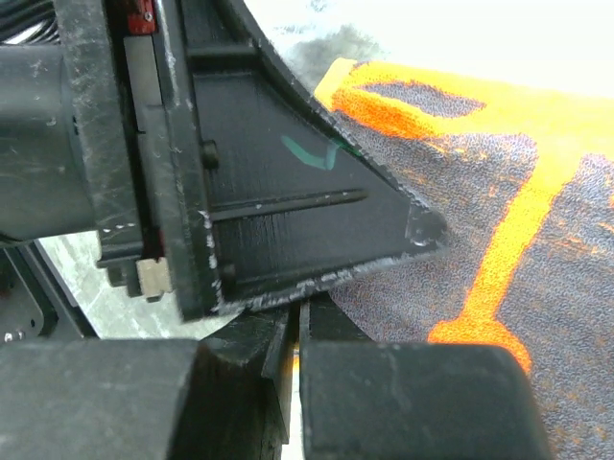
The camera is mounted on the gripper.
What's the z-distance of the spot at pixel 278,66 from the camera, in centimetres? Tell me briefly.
9.5 centimetres, roughly.

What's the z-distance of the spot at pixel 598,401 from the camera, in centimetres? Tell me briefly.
13.1 centimetres, roughly.

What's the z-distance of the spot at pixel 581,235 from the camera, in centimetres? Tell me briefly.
13.0 centimetres, roughly.

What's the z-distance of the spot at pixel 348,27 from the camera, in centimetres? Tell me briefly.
18.4 centimetres, roughly.

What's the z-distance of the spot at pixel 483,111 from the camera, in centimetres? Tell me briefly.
14.4 centimetres, roughly.

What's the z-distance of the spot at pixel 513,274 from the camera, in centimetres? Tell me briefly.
14.0 centimetres, roughly.

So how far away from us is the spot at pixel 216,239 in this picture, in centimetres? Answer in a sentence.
Its depth is about 9.8 centimetres.

